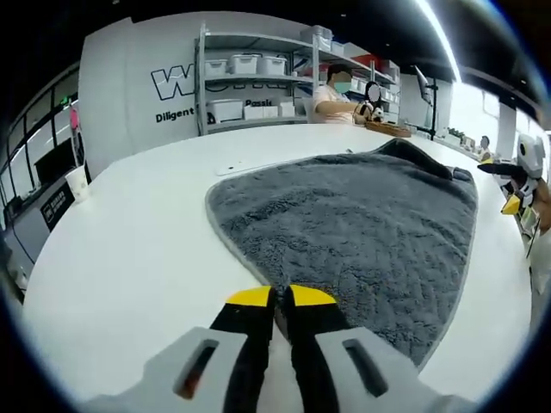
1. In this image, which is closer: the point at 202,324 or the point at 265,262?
the point at 202,324
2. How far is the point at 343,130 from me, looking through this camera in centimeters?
90.7 cm
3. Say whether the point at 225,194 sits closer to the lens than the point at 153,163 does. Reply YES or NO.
YES
